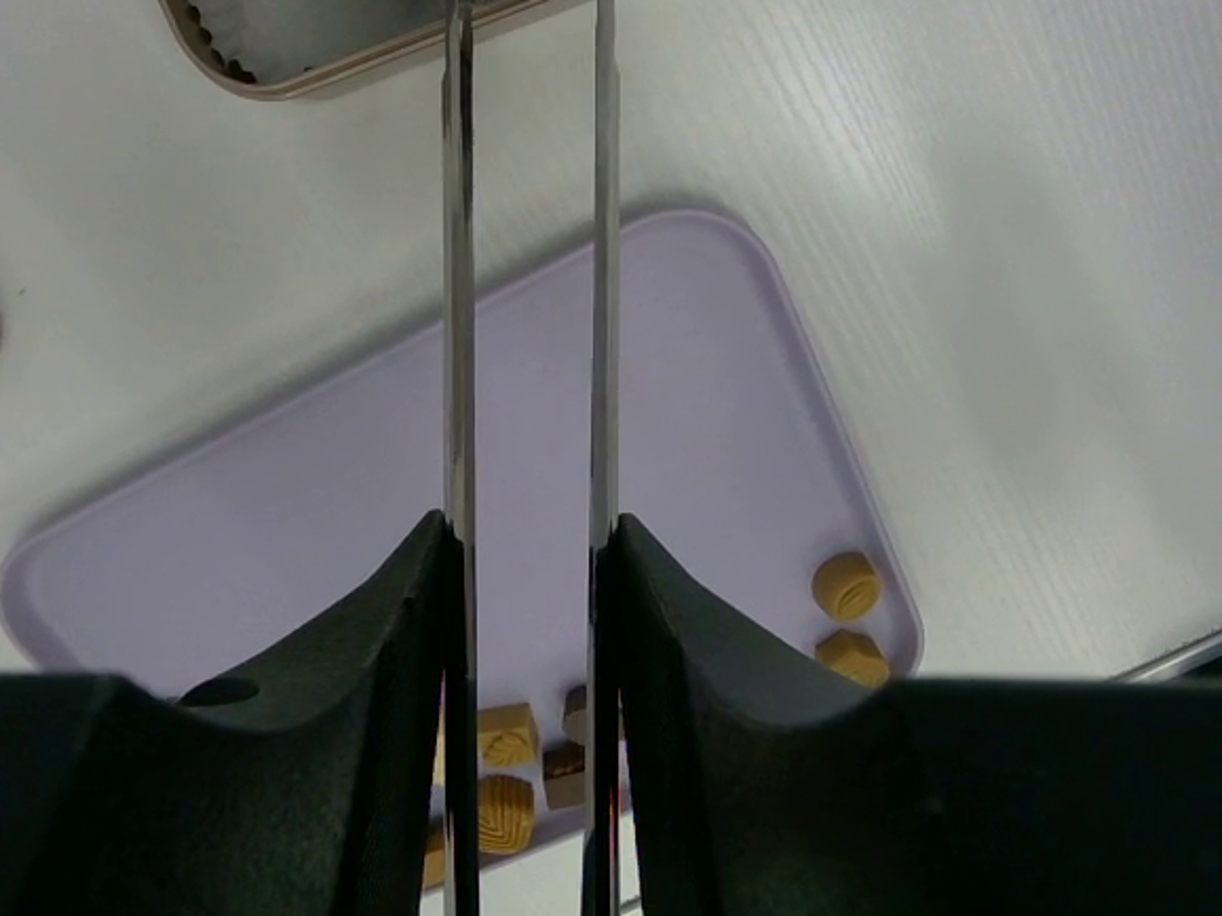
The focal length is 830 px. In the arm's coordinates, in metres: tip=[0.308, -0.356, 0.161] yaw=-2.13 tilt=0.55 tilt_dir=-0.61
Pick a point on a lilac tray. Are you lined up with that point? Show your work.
Lilac tray: at (163, 583)
Where the gripper would land: (522, 350)
Offset right in the picture ≈ -0.137 m
Offset up in the picture ≈ -0.090 m
Picture right, in the arm's axes = (cos(yaw), sin(yaw)) = (cos(-2.13), sin(-2.13)) = (-0.531, -0.848)
Picture up, in the arm's axes = (-sin(yaw), cos(yaw)) = (0.848, -0.531)
Move = offset right × picture right + offset up × picture up = -0.137 × (-0.531, -0.848) + (-0.090) × (0.848, -0.531) = (-0.004, 0.164) m
Goal = tip + move = (0.308, -0.356) + (-0.004, 0.164) = (0.304, -0.192) m
Length of the move = √((-0.004)² + 0.164²) = 0.164 m
Lined up (within 0.02 m)? 0.164 ≥ 0.02, so no
